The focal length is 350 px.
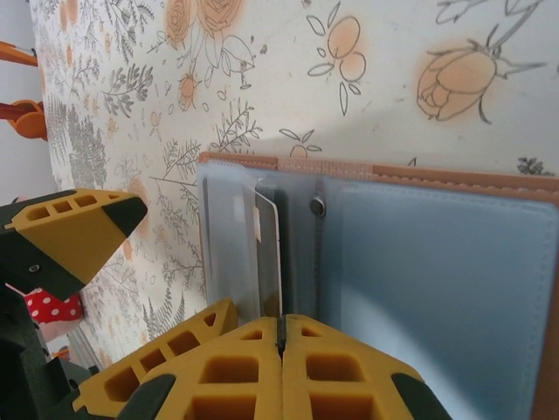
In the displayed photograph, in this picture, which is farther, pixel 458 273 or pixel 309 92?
pixel 309 92

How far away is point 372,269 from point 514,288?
0.125ft

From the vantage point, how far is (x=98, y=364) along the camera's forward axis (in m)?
0.472

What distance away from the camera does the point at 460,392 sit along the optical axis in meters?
0.091

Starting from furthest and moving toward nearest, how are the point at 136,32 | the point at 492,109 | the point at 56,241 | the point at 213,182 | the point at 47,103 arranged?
the point at 47,103 → the point at 136,32 → the point at 56,241 → the point at 213,182 → the point at 492,109

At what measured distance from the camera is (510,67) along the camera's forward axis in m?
0.076

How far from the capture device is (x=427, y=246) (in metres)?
0.093

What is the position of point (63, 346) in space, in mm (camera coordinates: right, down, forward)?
(-426, 268, 668)

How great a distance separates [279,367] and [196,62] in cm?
15.7

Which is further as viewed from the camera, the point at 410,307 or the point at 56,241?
the point at 56,241

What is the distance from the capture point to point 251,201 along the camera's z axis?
5.26 inches

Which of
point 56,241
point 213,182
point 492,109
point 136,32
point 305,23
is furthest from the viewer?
point 136,32

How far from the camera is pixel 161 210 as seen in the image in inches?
9.24

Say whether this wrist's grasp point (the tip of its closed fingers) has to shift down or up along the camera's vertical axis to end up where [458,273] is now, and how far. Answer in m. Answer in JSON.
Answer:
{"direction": "up", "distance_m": 0.018}

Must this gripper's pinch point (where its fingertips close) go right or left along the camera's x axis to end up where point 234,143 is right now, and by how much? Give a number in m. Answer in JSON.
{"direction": "left", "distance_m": 0.022}

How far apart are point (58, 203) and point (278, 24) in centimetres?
15.1

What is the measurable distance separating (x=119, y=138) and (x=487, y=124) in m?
0.269

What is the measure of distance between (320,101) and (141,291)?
0.784 feet

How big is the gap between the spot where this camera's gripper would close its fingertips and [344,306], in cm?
3.2

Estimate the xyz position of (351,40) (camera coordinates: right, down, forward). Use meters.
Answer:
(0.022, -0.052, 0.106)

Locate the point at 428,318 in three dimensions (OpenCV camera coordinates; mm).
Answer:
(41, 30, 95)

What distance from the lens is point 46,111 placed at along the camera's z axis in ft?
1.623

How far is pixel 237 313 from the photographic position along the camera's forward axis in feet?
0.498

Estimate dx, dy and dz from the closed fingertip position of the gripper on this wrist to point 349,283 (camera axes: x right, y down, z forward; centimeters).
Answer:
(2.2, -1.0, 2.1)

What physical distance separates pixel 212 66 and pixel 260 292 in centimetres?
10.8

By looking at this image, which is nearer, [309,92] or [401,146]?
[401,146]

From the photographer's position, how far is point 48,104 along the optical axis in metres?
0.476
